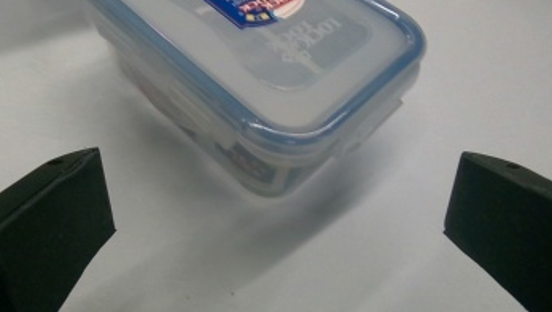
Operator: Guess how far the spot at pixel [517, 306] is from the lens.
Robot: Around 0.138 m.
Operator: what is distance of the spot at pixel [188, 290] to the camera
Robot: Around 0.117 m.
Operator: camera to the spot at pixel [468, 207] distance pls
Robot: Around 0.084 m.
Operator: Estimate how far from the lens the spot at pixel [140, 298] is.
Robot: Around 0.113 m.
